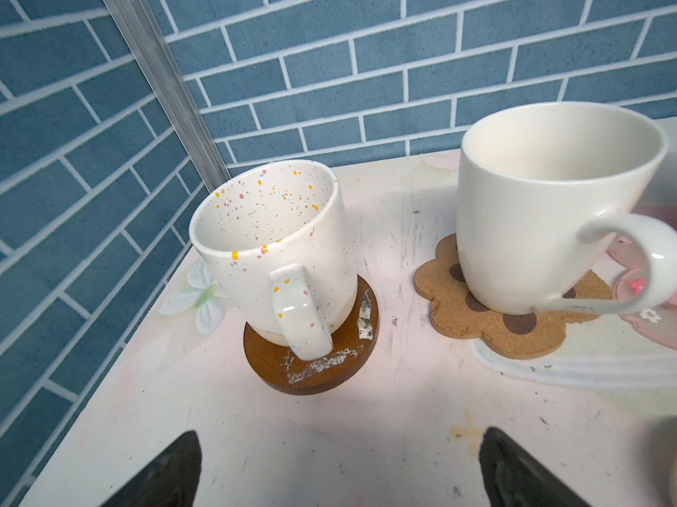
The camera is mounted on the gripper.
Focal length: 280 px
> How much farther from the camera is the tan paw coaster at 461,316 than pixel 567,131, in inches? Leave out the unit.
1.4
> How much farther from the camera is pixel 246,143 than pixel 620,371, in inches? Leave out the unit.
12.0
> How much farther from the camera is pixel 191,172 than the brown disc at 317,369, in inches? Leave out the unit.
10.6
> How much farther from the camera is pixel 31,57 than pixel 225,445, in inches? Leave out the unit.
4.0
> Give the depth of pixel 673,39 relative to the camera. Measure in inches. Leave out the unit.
12.3
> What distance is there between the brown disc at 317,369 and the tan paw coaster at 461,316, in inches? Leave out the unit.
4.2
